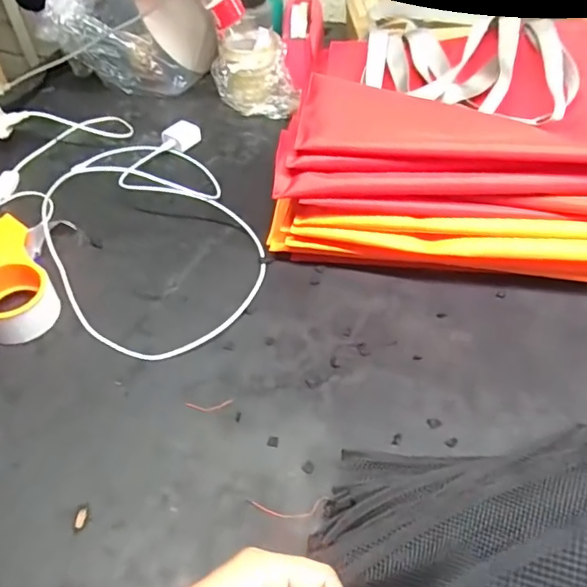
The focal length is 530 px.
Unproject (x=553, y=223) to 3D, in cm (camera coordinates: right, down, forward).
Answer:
(27.3, -7.3, 55.1)

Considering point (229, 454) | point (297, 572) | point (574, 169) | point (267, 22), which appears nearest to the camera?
point (297, 572)

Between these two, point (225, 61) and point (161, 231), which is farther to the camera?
point (225, 61)

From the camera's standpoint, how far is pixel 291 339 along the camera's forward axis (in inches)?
22.04

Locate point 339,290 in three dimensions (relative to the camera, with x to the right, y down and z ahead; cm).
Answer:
(5.3, -0.3, 60.9)

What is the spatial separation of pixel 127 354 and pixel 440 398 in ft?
1.05

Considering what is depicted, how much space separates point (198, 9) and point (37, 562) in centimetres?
82.0

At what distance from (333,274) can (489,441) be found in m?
0.26

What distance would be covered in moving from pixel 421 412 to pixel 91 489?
0.30 metres

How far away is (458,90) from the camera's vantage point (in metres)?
0.69

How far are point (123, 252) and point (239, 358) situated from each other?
0.23m

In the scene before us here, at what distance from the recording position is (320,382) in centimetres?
52.2

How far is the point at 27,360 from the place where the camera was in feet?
1.81

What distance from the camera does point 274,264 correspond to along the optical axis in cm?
63.4

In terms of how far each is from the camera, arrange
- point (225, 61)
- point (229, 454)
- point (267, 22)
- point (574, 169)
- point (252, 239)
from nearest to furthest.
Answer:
point (229, 454) → point (574, 169) → point (252, 239) → point (225, 61) → point (267, 22)

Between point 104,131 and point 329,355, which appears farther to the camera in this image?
point 104,131

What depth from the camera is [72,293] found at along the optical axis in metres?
0.61

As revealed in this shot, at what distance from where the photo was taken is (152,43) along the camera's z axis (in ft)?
2.83

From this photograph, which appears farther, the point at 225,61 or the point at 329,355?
the point at 225,61

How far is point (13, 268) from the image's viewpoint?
1.864ft

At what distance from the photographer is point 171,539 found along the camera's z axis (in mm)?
428

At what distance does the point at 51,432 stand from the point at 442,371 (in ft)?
1.25

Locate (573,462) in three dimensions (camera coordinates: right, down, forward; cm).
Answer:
(21.9, 13.2, 41.0)
